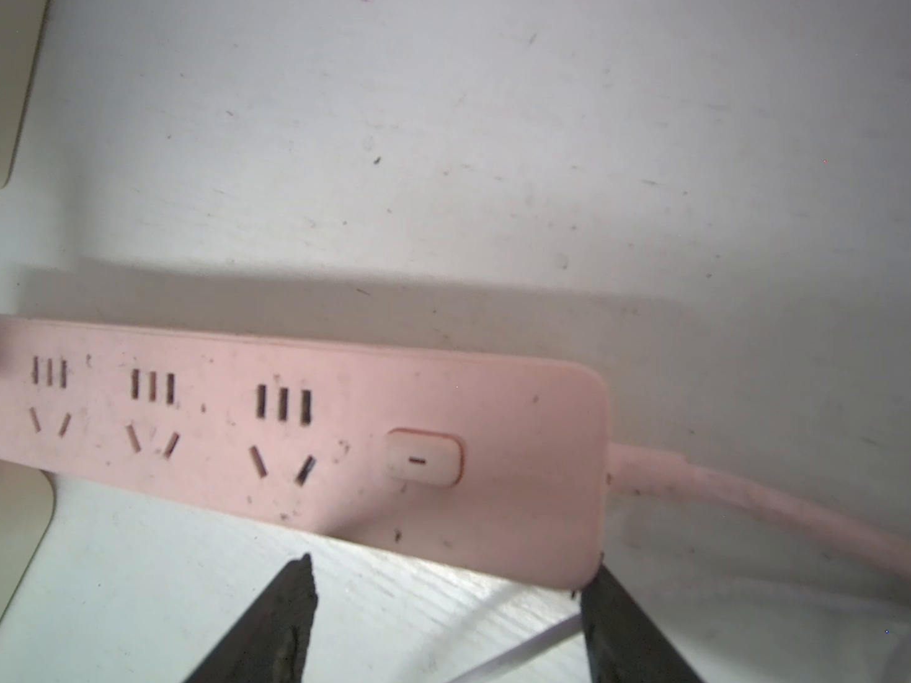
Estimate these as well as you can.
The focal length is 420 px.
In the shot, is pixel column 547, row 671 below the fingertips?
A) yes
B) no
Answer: A) yes
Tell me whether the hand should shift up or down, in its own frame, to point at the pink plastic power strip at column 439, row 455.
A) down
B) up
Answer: B) up
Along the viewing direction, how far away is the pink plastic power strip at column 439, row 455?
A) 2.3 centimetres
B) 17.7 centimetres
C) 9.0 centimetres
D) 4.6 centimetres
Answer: C) 9.0 centimetres
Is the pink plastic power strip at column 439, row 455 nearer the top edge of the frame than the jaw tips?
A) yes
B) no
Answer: A) yes
